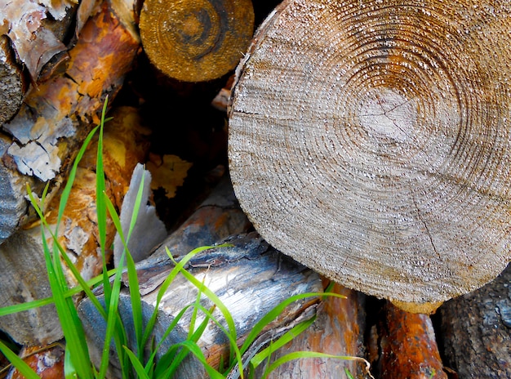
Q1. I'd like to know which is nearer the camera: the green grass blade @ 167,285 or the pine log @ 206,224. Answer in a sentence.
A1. That would be the green grass blade.

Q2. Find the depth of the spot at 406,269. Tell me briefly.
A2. About 21 inches from the camera.

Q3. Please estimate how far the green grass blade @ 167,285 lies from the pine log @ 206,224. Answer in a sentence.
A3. I'd say 6 inches.

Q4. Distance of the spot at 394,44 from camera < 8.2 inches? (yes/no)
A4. no

